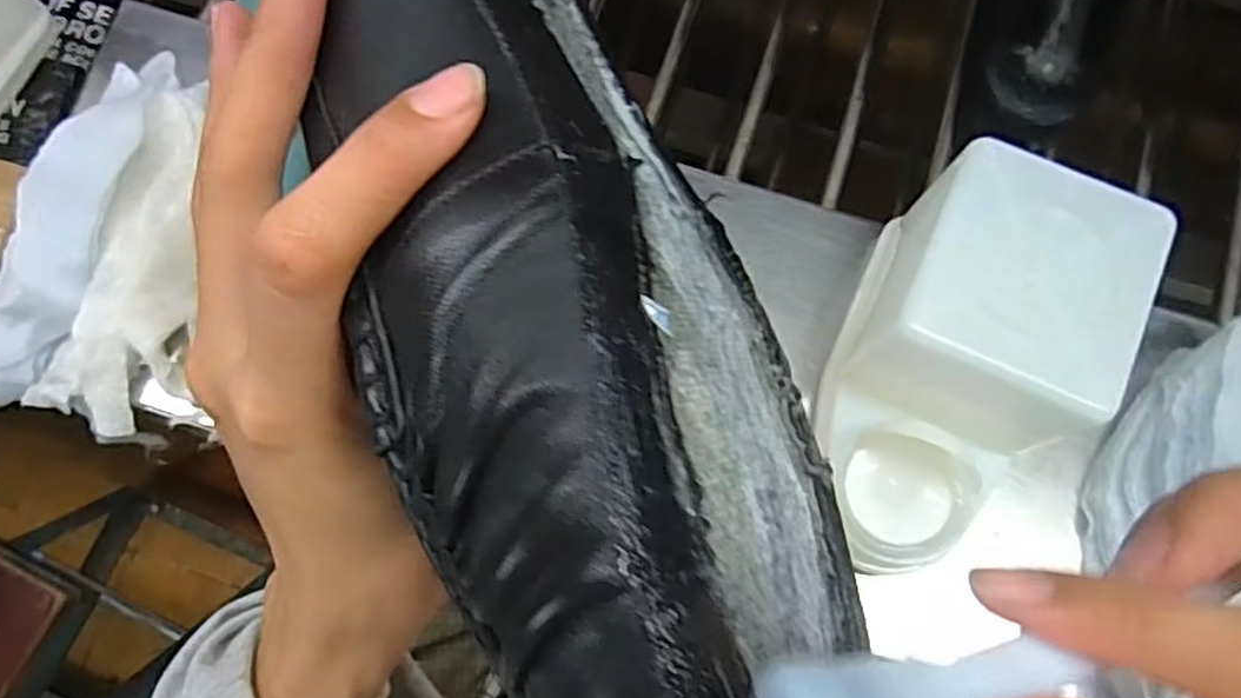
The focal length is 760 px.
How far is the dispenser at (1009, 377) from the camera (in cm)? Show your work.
Opposite edges: (1039, 155), (865, 574)
Real size ≈ 21.7 cm
Size in pixels = √((1039 - 865)² + (574 - 155)²) = 454 px
Distance from the camera = focal length × real size / size in pixels = 760 × 21.7 / 454 = 36.3 cm
